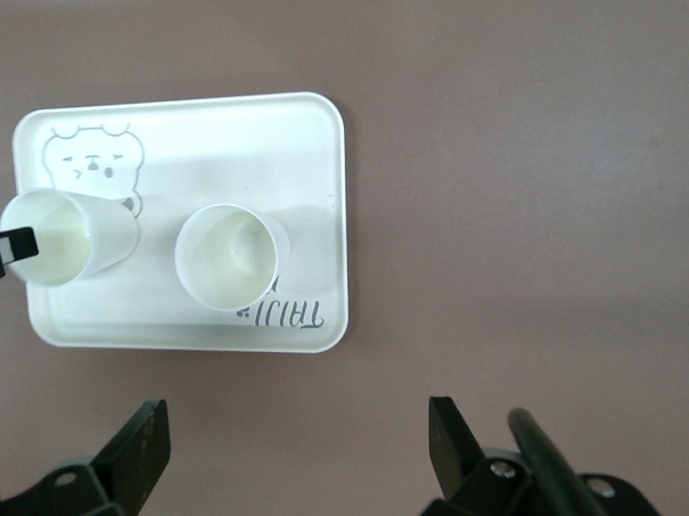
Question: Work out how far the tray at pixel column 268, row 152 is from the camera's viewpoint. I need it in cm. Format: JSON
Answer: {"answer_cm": 38.4}

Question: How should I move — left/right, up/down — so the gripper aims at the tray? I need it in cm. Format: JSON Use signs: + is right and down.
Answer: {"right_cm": -3.8, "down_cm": -11.4}

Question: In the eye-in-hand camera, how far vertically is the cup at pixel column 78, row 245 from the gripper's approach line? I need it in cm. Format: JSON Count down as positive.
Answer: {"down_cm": -3.6}

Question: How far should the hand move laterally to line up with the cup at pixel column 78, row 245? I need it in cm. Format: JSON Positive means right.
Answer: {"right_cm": -19.2}

